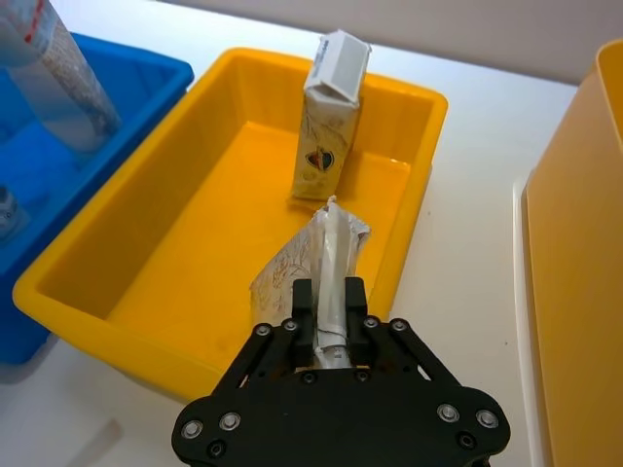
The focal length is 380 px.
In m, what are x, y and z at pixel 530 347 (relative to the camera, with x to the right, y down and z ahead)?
(0.143, 0.076, 0.250)

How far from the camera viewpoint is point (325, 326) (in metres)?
0.156

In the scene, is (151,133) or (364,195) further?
(364,195)

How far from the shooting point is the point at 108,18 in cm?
45.7

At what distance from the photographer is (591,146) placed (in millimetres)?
208

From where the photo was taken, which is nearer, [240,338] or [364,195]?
[240,338]

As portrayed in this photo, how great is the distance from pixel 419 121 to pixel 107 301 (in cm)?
25.4

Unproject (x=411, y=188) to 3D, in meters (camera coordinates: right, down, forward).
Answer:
(0.062, -0.028, 0.241)

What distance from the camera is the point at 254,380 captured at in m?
0.127

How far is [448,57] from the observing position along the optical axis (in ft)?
1.421

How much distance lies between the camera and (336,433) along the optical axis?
0.101 meters

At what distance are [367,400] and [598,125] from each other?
19.7cm

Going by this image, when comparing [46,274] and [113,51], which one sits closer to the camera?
[46,274]

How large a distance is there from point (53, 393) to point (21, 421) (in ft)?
0.064

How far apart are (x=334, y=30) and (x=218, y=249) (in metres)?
0.318

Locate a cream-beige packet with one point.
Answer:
[310,255]

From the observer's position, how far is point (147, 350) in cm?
18.2

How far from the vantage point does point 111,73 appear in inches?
12.39
